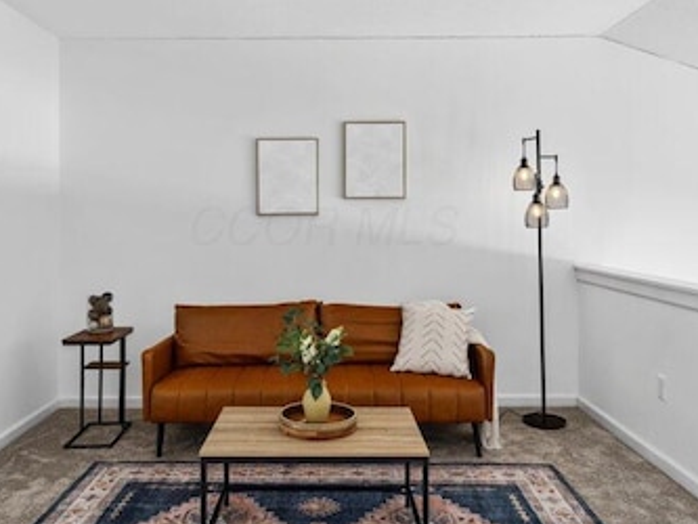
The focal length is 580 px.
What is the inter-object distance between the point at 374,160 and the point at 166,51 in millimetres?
1738

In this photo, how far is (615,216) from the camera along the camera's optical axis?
4.34m

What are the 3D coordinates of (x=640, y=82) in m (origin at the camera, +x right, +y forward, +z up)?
(2.14, 4.29, 1.33)

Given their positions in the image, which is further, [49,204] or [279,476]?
[49,204]

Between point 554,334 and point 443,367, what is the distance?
1225 mm

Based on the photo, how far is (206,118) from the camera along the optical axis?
4175 mm

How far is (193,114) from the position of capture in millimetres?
4172

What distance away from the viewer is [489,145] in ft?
14.0

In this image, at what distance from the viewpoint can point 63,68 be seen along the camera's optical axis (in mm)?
4114

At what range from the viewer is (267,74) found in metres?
4.16

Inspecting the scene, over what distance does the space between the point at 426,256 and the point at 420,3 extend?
1.75 metres

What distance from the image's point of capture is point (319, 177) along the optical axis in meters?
4.23

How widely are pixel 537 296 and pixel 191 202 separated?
2.63 metres

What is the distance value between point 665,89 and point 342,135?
2.41 m

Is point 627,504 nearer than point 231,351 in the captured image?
Yes

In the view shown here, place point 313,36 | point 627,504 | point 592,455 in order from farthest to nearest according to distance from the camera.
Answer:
1. point 313,36
2. point 592,455
3. point 627,504

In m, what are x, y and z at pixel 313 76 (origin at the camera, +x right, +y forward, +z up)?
(-0.27, 4.18, 1.38)

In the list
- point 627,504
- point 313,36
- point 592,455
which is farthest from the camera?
point 313,36

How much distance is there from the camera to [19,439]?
366cm

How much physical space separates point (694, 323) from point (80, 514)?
10.3 feet

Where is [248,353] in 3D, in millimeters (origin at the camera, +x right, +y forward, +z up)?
(-664, 3794, -582)

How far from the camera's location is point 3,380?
3.54m
